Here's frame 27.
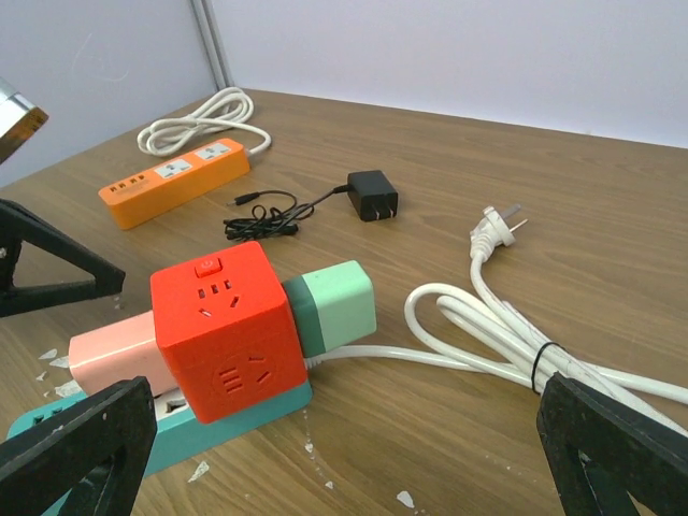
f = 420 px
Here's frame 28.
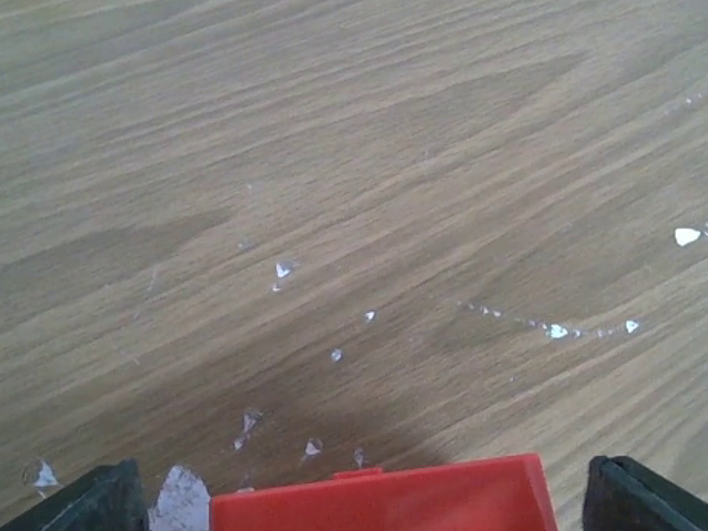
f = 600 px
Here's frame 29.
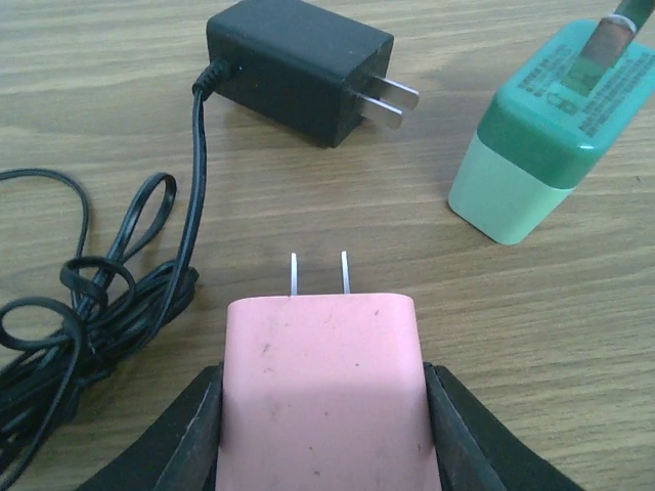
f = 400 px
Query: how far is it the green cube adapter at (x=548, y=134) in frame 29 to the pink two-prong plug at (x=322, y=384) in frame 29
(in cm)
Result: 6.9 cm.
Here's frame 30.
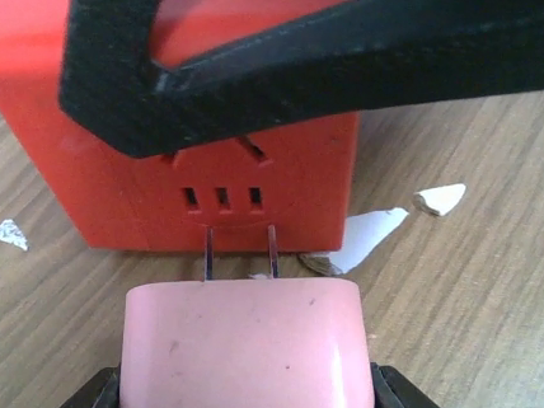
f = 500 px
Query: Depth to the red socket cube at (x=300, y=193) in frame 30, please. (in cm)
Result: 9.3 cm.
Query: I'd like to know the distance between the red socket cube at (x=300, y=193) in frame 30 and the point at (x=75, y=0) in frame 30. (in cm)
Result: 5.1 cm.
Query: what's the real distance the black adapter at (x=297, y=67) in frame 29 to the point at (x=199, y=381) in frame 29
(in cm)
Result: 8.6 cm.
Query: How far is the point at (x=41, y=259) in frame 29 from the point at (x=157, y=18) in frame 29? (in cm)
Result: 11.2 cm.
